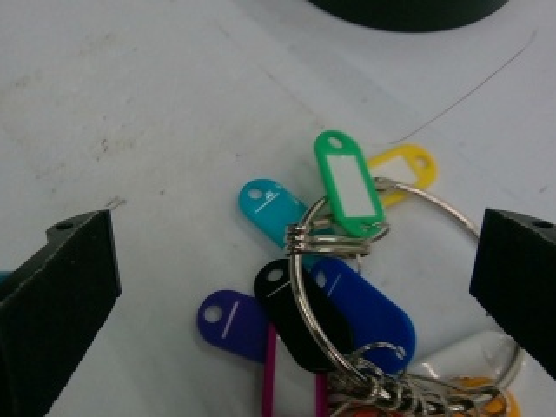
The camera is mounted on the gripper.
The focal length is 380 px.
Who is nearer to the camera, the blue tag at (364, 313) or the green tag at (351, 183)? the blue tag
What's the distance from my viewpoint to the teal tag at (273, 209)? approx. 15.8 centimeters
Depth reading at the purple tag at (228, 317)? approx. 13.9 centimeters
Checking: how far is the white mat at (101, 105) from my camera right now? approx. 18.7 centimeters
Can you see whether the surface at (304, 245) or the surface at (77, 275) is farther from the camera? the surface at (304, 245)
